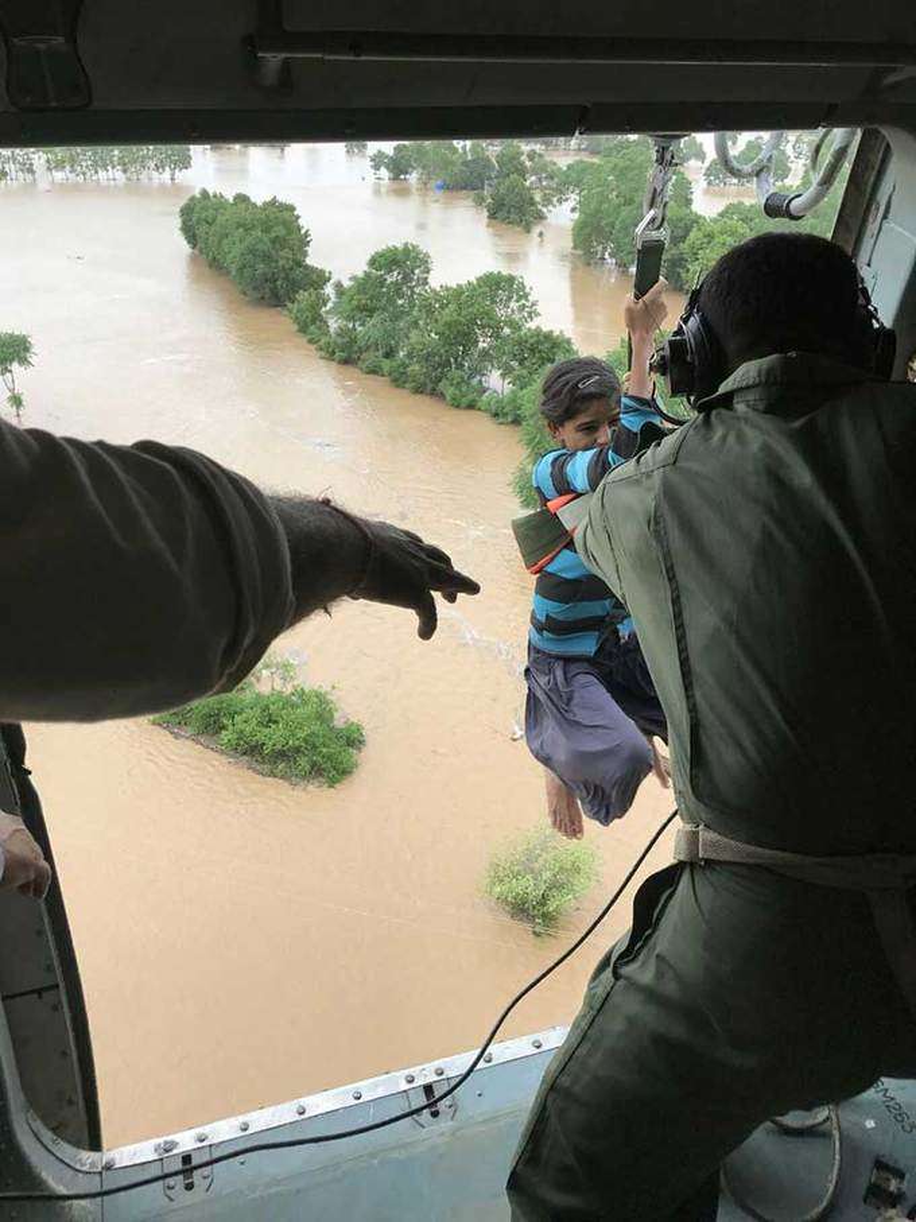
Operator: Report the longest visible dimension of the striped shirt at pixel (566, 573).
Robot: 48 cm.
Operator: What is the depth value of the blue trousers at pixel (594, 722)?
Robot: 255 cm.
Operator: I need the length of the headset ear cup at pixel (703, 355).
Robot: 12 cm.
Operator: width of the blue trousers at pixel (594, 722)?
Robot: 31 cm.
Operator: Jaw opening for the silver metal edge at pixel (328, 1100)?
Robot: 4 cm.
